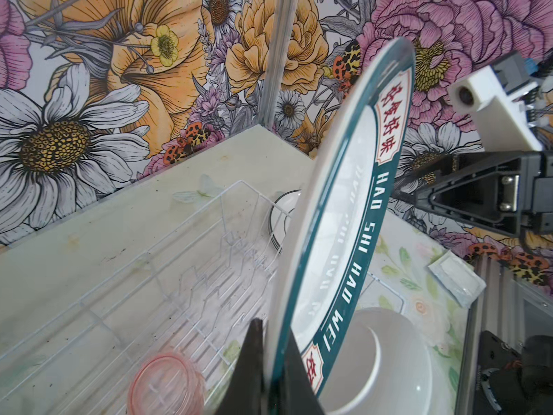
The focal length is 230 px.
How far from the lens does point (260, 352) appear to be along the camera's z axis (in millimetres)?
75

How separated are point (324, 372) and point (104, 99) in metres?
0.501

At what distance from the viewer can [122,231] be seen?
44.9cm

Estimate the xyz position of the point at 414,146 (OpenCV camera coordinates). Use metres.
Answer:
(0.345, -0.144, 0.589)

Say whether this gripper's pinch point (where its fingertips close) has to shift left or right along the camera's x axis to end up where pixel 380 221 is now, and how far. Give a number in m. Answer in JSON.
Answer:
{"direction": "right", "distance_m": 0.090}

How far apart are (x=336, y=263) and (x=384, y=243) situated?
0.441m

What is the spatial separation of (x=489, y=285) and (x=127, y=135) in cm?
85.9

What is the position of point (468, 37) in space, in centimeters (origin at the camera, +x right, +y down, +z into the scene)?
(36.3, -30.0, 44.2)

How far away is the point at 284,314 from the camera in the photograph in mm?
70

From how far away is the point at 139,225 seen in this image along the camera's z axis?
1.521 feet

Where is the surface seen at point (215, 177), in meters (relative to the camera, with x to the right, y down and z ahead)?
(-0.157, -0.073, 0.588)

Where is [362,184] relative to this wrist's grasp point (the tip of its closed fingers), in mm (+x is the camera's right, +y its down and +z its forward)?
(68, -64, 81)

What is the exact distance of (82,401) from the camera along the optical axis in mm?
299

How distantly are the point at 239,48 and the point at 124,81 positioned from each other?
294 mm

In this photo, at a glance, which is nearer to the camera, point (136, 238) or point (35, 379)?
point (35, 379)

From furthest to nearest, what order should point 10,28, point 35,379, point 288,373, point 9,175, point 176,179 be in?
point 176,179 > point 9,175 > point 35,379 > point 10,28 > point 288,373

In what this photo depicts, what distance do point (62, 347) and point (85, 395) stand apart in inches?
2.87

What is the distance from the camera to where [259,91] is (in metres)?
0.734

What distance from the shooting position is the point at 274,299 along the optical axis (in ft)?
0.237

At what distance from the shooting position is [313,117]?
2.366ft

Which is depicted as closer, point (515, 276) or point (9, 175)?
point (9, 175)

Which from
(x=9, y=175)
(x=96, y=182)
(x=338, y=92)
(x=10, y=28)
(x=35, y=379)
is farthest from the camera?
(x=338, y=92)

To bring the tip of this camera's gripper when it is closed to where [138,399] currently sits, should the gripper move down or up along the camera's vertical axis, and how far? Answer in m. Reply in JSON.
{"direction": "down", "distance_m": 0.126}

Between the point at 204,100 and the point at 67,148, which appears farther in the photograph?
the point at 204,100

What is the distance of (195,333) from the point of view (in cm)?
37.1

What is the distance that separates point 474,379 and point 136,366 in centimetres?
54.9

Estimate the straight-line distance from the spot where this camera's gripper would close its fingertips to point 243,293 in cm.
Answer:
34.8
